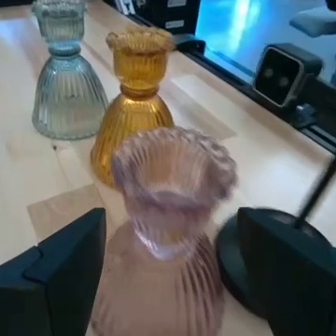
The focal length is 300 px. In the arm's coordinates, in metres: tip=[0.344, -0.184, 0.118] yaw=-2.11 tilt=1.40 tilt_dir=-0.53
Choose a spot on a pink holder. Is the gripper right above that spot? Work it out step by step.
Pink holder: at (166, 224)
Where the gripper would land: (173, 224)
Offset right in the image ≈ -0.004 m
Offset up in the image ≈ -0.014 m
Image right, in the arm's axes = (cos(yaw), sin(yaw)) = (cos(-2.11), sin(-2.11)) = (-0.513, -0.858)
Image up, in the arm's axes = (-sin(yaw), cos(yaw)) = (0.858, -0.513)
Move = offset right × image right + offset up × image up = -0.004 × (-0.513, -0.858) + (-0.014) × (0.858, -0.513) = (-0.010, 0.011) m
Target = tip + move = (0.344, -0.184) + (-0.010, 0.011) = (0.334, -0.173) m
Distance to move = √((-0.010)² + 0.011²) = 0.015 m
Lined up (within 0.02 m)? 0.015 < 0.02, so yes
